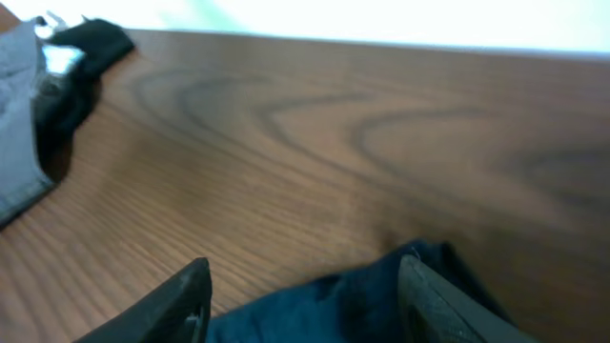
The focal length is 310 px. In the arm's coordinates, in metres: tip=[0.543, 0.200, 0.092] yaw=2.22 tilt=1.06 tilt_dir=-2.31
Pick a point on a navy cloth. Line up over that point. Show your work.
Navy cloth: pixel (337, 310)
Where the gripper would land: (343, 317)
Gap right in the image ≈ -0.003 m
Gap up in the image ≈ 0.003 m
Image right, in the arm's axes = (cos(yaw), sin(yaw)) = (cos(2.22), sin(2.22)) = (-0.605, 0.797)
Image up, in the arm's axes = (-sin(yaw), cos(yaw)) = (-0.797, -0.605)
Move = gap right × image right + gap up × image up = -0.003 × (-0.605, 0.797) + 0.003 × (-0.797, -0.605) = (-0.001, -0.004) m
Goal = tip + move = (0.543, 0.200) + (-0.001, -0.004) = (0.542, 0.196) m
Distance to move = √((-0.001)² + (-0.004)²) = 0.004 m
Lined up already (within 0.02 m)? 0.004 < 0.02, so yes
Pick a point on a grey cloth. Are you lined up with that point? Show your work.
Grey cloth: pixel (26, 182)
Where the gripper would land: (343, 317)
Gap right in the image ≈ -0.307 m
Gap up in the image ≈ 0.134 m
Image right, in the arm's axes = (cos(yaw), sin(yaw)) = (cos(2.22), sin(2.22)) = (-0.605, 0.797)
Image up, in the arm's axes = (-sin(yaw), cos(yaw)) = (-0.797, -0.605)
Move = gap right × image right + gap up × image up = -0.307 × (-0.605, 0.797) + 0.134 × (-0.797, -0.605) = (0.079, -0.326) m
Goal = tip + move = (0.543, 0.200) + (0.079, -0.326) = (0.622, -0.126) m
Distance to move = √(0.079² + (-0.326)²) = 0.335 m
Lined up (within 0.02 m)? 0.335 ≥ 0.02, so no
